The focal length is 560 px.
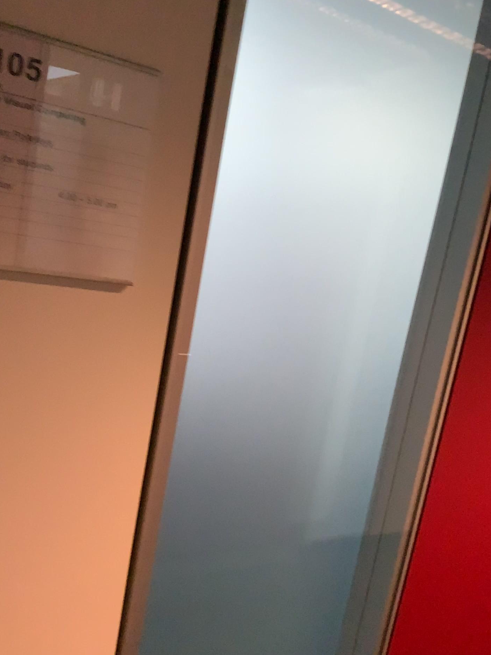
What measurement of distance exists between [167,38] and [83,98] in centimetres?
11

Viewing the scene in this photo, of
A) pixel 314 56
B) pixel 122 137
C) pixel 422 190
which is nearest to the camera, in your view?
pixel 122 137

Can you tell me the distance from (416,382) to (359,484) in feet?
0.71

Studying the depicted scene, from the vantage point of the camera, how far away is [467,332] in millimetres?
880

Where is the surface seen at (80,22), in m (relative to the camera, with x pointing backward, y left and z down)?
(-0.52, 0.15, -0.28)

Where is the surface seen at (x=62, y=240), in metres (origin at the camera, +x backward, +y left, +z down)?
(-0.55, 0.18, -0.09)

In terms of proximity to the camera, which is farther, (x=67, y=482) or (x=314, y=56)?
(x=314, y=56)

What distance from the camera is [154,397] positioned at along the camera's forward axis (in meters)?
0.65

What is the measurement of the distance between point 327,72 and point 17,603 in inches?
30.0

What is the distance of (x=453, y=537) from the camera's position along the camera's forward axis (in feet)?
3.22

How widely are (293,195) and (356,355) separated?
29cm

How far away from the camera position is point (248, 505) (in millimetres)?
879

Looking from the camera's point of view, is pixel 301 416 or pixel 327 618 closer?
pixel 301 416

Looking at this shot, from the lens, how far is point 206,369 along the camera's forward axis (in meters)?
0.79

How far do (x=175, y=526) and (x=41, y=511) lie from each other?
26cm

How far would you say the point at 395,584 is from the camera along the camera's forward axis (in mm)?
931

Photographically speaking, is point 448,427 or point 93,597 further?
point 448,427

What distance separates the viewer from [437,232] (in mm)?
884

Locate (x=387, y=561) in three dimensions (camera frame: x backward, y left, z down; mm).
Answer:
(-928, -234, 384)

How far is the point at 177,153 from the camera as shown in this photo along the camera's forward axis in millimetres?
587

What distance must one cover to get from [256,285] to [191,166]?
9.1 inches

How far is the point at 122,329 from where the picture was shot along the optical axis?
1.98 feet

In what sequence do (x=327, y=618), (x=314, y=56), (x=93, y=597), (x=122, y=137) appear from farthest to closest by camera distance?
(x=327, y=618) > (x=314, y=56) > (x=93, y=597) > (x=122, y=137)
